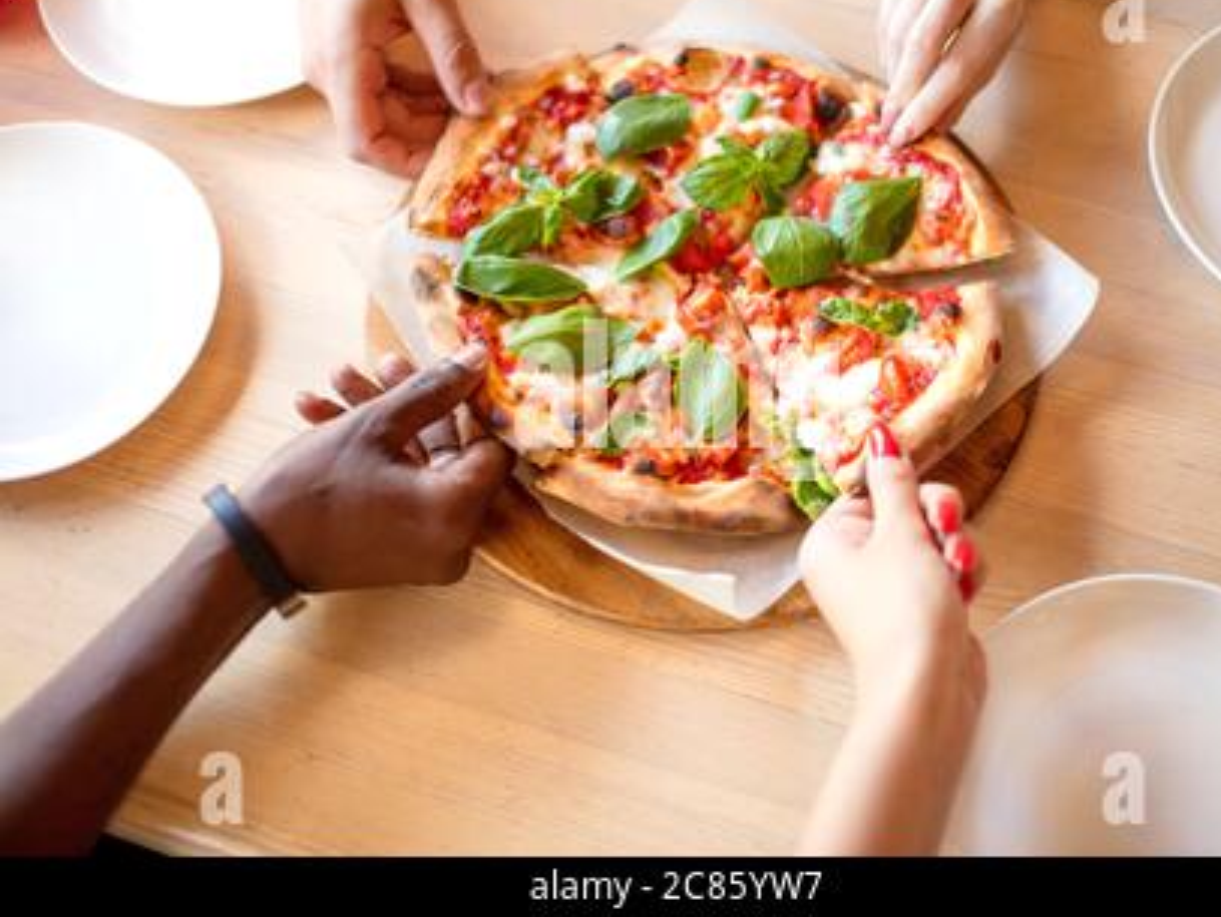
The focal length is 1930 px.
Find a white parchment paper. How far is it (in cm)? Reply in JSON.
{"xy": [768, 557], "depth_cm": 92.0}
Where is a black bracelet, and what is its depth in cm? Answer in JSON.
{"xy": [254, 551], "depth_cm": 88.7}
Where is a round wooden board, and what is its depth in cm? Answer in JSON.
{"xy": [651, 599], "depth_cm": 91.5}
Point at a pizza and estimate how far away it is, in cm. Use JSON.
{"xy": [705, 281], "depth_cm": 99.8}
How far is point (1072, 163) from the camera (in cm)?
102.7
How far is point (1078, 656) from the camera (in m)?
0.878
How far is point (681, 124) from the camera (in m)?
1.013
